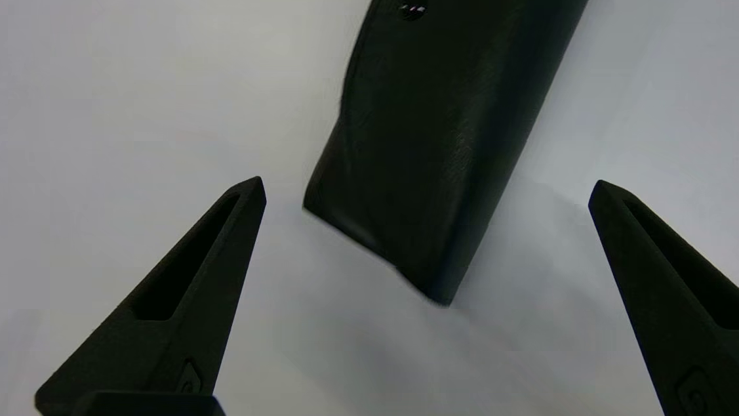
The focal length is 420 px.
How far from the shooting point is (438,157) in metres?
0.145

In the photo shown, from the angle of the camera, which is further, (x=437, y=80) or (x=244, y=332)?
(x=244, y=332)

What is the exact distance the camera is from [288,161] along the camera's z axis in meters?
0.215

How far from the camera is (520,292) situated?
0.574ft

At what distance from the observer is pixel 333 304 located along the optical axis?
19.8cm

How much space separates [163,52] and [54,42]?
0.287ft

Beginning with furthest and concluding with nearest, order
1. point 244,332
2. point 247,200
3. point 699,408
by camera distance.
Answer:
point 244,332 → point 247,200 → point 699,408

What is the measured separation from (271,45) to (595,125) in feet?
0.546

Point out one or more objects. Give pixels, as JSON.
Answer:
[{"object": "glasses case", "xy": [439, 136]}]

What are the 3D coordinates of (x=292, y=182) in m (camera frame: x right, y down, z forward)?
(-0.038, -0.013, 0.213)

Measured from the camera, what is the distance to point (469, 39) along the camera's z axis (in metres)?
0.141

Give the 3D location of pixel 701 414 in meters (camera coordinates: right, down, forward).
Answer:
(0.063, 0.039, 0.077)

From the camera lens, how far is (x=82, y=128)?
26.0cm

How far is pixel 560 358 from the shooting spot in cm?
16.7

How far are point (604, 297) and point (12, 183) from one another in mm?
336

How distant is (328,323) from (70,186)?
180 mm

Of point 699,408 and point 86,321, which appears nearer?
point 699,408

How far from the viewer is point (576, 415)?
0.532 feet
